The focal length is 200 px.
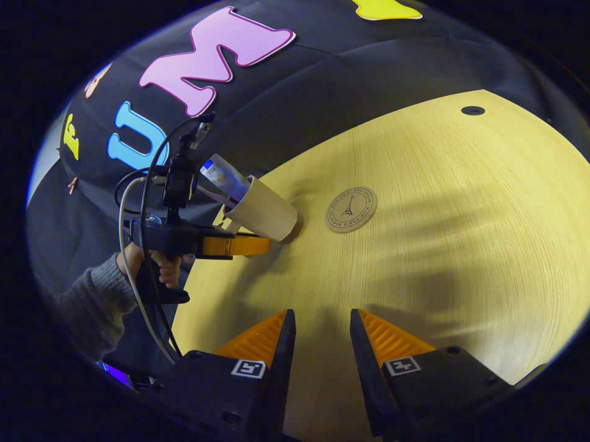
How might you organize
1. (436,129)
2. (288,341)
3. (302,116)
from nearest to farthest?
(288,341) → (436,129) → (302,116)

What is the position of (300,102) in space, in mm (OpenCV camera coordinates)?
(4, -322, 392)

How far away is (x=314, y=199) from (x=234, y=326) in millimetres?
324

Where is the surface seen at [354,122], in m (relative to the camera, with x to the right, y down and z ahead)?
(0.144, -0.287, 0.428)

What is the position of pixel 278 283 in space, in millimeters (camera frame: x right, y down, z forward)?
(-28, 115, 304)

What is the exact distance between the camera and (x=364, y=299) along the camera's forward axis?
0.188 m

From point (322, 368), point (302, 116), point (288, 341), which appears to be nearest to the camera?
point (288, 341)

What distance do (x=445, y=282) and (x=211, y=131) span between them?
0.629 meters

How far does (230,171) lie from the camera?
26.3cm

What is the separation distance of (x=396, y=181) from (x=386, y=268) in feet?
0.485

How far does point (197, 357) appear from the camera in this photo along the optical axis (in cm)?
6.6

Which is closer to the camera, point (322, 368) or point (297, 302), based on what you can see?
point (322, 368)

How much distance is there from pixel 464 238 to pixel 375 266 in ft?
0.347

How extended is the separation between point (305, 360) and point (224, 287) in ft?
1.022

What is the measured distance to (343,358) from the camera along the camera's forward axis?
156 mm

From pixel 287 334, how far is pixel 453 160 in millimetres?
299

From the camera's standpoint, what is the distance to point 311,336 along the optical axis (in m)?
0.202

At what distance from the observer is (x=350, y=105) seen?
1.254ft

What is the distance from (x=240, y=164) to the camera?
614mm

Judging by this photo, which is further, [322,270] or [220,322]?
[220,322]

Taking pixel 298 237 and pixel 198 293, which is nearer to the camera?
pixel 298 237

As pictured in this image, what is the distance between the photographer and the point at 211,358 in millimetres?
67

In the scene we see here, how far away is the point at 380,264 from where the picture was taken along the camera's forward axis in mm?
200
